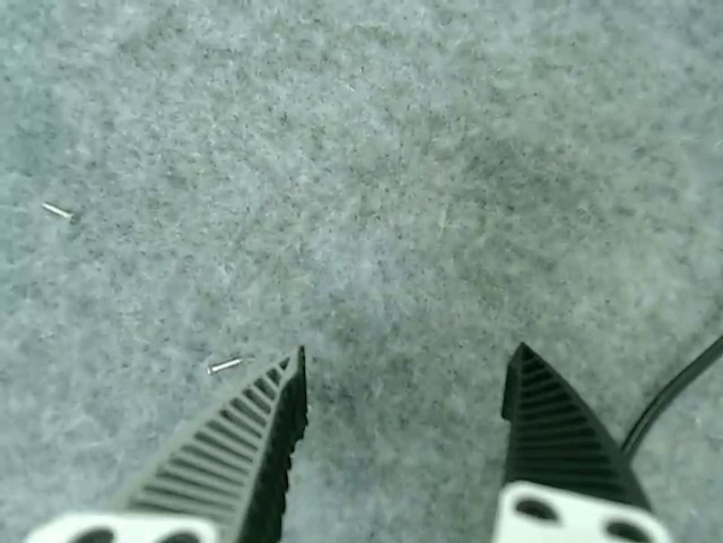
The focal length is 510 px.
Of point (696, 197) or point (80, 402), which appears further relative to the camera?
point (696, 197)

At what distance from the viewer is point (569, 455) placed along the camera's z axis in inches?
3.20

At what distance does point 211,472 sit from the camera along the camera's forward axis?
0.282 feet

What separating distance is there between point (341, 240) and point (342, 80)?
4.1cm

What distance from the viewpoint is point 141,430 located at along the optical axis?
0.403ft

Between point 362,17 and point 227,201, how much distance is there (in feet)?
0.191

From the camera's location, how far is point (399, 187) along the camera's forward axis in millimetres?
133

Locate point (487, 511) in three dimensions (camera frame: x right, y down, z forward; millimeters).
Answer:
(36, 64, 135)

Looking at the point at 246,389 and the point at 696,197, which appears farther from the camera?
the point at 696,197

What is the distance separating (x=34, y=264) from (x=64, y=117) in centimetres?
3.6

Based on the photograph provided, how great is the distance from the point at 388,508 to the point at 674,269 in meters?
0.103

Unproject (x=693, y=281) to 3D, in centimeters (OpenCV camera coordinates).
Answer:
(9.7, 0.4, 14.7)

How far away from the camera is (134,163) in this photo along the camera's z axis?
0.125 meters

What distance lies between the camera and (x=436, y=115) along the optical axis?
0.135m

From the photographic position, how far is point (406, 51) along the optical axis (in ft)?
0.437

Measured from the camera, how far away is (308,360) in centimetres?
12.8

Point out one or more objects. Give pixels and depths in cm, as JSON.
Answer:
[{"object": "fuzzy grey bench", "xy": [340, 170], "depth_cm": 13.1}]

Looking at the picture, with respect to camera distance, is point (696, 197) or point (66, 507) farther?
point (696, 197)
